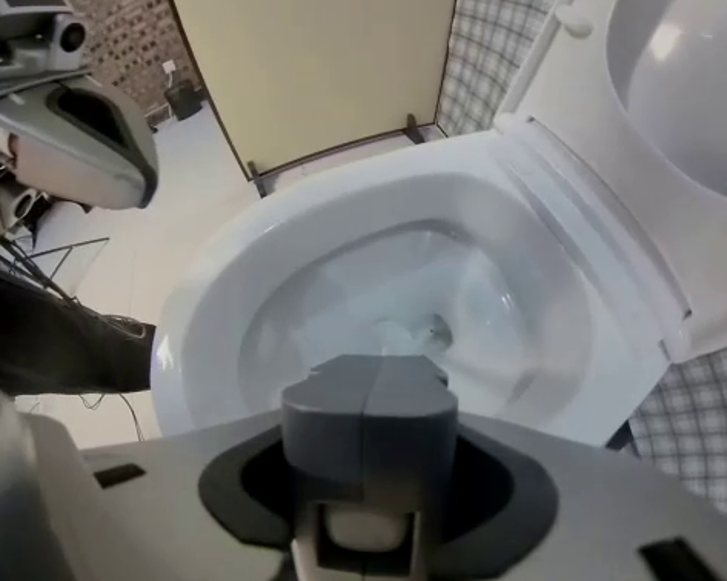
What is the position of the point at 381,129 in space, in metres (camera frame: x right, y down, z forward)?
(0.074, -0.689, 0.877)

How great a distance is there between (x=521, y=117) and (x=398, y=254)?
261 millimetres

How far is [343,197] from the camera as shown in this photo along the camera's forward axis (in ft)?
0.726

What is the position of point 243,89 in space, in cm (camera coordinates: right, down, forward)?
(-38.7, -63.4, 55.5)

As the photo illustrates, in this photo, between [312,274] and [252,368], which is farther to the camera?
[312,274]

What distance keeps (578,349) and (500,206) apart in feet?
0.582

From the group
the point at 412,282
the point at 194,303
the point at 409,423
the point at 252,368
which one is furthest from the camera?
the point at 412,282

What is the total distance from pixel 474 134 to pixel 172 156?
1508 millimetres

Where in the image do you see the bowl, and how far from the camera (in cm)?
(211, 308), 19.0 cm

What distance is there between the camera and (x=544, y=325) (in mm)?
229

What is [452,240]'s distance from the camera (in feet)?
1.108

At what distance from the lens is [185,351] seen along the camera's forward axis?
0.545 feet

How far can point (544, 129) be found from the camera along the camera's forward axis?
206 mm

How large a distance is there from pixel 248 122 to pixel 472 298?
0.876 metres

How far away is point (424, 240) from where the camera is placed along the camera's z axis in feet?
1.111

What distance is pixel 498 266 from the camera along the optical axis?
300 millimetres

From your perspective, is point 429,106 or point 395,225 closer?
point 395,225

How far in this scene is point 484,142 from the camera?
0.251 m

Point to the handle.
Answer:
(360, 532)
